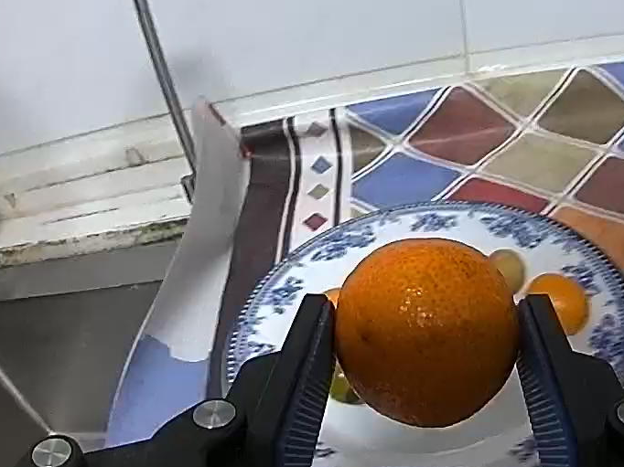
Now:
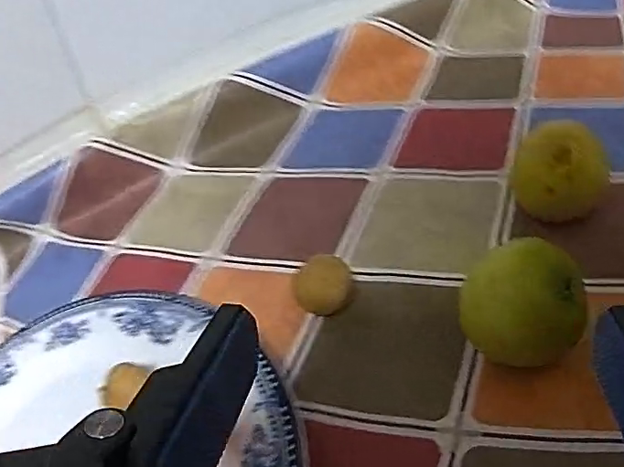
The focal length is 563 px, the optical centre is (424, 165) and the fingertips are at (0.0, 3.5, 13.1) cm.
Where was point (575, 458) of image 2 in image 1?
out of view
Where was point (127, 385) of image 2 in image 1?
[512, 265]
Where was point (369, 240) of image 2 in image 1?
out of view
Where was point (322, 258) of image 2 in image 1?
out of view
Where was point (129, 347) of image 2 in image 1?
[499, 244]
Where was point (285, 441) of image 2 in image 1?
out of view
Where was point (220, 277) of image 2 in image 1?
[570, 214]
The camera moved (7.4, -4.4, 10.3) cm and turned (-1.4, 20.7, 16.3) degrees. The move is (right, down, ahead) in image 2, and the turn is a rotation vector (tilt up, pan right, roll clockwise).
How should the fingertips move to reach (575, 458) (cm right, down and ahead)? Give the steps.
In image 1: out of view, so can't triangulate
Depth ≈ 17.6 cm
Right of the camera ≈ 5.4 cm
Down from the camera ≈ 10.4 cm
From the fingertips = (right, down, depth) - fingertips = (5.4, 10.4, 17.6) - (0.0, 3.5, 13.1) = (5.4, 6.9, 4.5) cm
Is that point where the fingertips would close? no
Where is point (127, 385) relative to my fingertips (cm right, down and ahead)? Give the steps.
In image 1: (512, 265)
Lens distortion: too large to triangulate
Depth ≈ 19.9 cm
Right of the camera ≈ -12.4 cm
Down from the camera ≈ 9.2 cm
From the fingertips = (right, down, depth) - fingertips = (-12.4, 9.2, 19.9) - (0.0, 3.5, 13.1) = (-12.4, 5.7, 6.8) cm
Is that point where the fingertips would close? no
